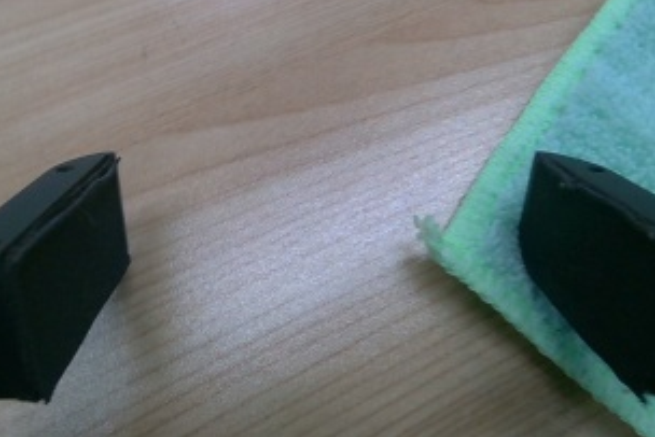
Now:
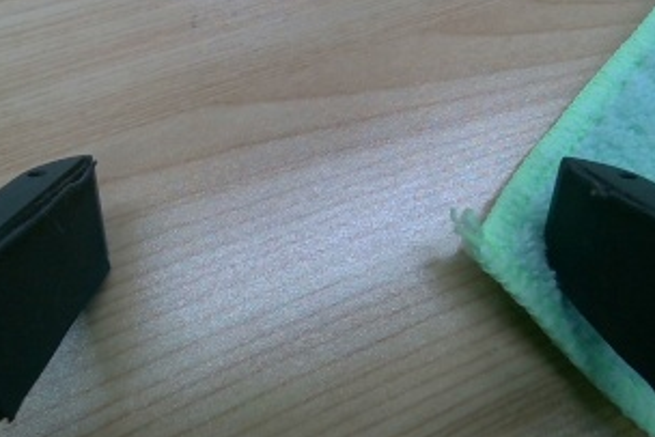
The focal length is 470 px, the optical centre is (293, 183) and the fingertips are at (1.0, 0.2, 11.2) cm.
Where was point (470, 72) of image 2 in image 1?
[417, 79]
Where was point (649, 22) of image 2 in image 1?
[607, 9]
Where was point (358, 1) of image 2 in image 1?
[306, 16]
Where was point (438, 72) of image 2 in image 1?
[384, 81]
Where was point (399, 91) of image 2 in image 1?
[347, 105]
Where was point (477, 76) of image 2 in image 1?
[423, 83]
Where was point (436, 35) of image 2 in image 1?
[382, 45]
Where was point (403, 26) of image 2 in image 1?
[350, 39]
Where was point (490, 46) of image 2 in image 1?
[435, 51]
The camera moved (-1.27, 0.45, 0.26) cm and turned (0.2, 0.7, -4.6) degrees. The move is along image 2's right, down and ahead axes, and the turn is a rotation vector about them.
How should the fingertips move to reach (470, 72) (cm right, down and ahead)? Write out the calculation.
In image 1: (417, 79)
Lens distortion: small
With the camera's turn undone = (417, 79) rotated by (-0.2, -0.7, 4.6) degrees = (419, 91)
Shift in x = 419 - 470 = -51 px
Pixels from centre = 419 - 293 = 126 px
Depth = (focal length × move right - pixels from centre × move ahead) / shift = (470 × (-1.27) - 126 × 0.26) / (-51) = (-596.9 - 32.76) / (-51) = -629.66 / (-51) = 12.3 cm
Right of the camera = (x - centre x) × depth / focal length = (470 - 293) × 12.3 / 470 = 4.6 cm
Down from the camera = (y - centre y) × depth / focal length = (72 - 183) × 12.3 / 470 = -2.9 cm
Offset = (right, down, depth) - fingertips = (4.6, -2.9, 12.3) - (1.0, 0.2, 11.2) = (3.6, -3.1, 1.1) cm
Between the fingers? no
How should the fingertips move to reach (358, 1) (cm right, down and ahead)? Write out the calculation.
In image 1: (306, 16)
Lens distortion: small
With the camera's turn undone = (306, 16) rotated by (-0.2, -0.7, 4.6) degrees = (314, 19)
Shift in x = 314 - 358 = -44 px
Pixels from centre = 314 - 293 = 21 px
Depth = (focal length × move right - pixels from centre × move ahead) / shift = (470 × (-1.27) - 21 × 0.26) / (-44) = (-596.9 - 5.46) / (-44) = -602.36 / (-44) = 13.7 cm
Right of the camera = (x - centre x) × depth / focal length = (358 - 293) × 13.7 / 470 = 1.9 cm
Down from the camera = (y - centre y) × depth / focal length = (1 - 183) × 13.7 / 470 = -5.3 cm
Offset = (right, down, depth) - fingertips = (1.9, -5.3, 13.7) - (1.0, 0.2, 11.2) = (0.9, -5.5, 2.5) cm
Between the fingers? no
